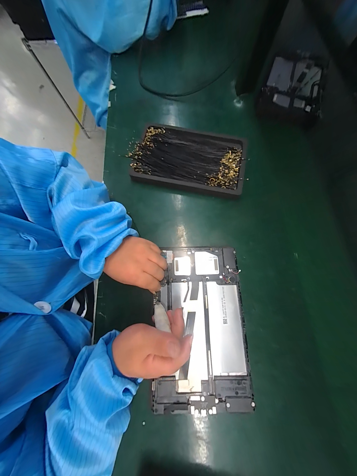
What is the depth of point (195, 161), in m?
0.338
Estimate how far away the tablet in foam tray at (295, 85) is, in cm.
41.8
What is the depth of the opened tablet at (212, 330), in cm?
24.9
